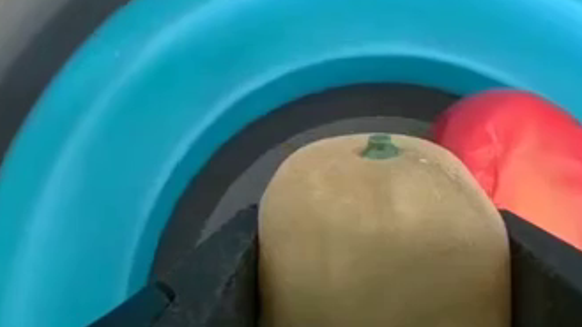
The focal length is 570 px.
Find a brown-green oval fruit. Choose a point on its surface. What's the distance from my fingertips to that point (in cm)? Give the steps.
Where the fingertips would meet: at (377, 231), depth: about 11.0 cm
Brown-green oval fruit: at (381, 228), depth: about 8.2 cm
Forward = object depth - fingertip depth = 8.2 - 11.0 = -2.8 cm
Right of the fingertips: about -0.2 cm
Down from the fingertips: about -0.5 cm
Straight-line distance = sqrt(forward^2 + right^2 + down^2) = sqrt((-2.8)^2 + (-0.2)^2 + (-0.5)^2) = 2.9 cm
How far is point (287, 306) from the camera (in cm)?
8.4
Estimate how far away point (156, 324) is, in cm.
6.4
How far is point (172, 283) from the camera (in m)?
0.075
